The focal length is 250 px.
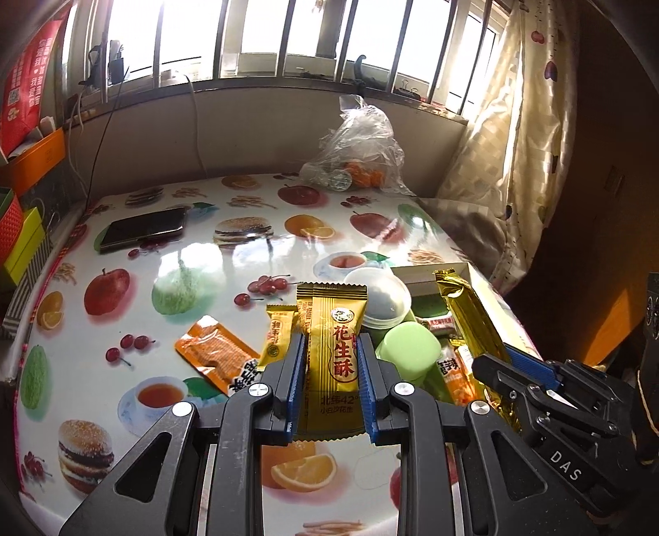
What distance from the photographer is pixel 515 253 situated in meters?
0.58

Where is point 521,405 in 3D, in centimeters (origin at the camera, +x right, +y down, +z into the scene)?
(10.0, 6.6, 8.9)

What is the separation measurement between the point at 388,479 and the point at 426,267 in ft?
0.84

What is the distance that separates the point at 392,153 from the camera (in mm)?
441

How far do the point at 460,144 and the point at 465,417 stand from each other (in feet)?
2.72

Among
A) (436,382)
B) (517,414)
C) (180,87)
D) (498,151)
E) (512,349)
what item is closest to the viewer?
(517,414)

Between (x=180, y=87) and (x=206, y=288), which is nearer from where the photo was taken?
(x=206, y=288)

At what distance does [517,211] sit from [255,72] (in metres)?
0.74

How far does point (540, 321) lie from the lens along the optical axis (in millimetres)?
706

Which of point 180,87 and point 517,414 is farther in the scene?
point 180,87

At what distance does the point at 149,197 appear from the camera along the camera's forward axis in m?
0.41

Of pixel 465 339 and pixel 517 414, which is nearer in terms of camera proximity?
pixel 517 414

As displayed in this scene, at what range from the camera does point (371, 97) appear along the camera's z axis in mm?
502

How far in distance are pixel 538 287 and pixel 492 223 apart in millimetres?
383

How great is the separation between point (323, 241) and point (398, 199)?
0.25m

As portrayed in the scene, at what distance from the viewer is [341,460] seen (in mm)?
177

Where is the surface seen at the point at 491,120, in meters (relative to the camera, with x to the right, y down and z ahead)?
(0.492, -0.469, 0.533)

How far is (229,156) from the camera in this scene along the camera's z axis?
1.648ft

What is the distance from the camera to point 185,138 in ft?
1.42

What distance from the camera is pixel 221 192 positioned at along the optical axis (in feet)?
1.46

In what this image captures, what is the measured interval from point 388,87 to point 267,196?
427mm

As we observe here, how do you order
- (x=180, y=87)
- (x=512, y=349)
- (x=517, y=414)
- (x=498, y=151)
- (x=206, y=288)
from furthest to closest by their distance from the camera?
1. (x=498, y=151)
2. (x=180, y=87)
3. (x=206, y=288)
4. (x=512, y=349)
5. (x=517, y=414)

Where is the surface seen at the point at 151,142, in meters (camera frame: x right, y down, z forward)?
(-0.385, -0.295, 0.397)
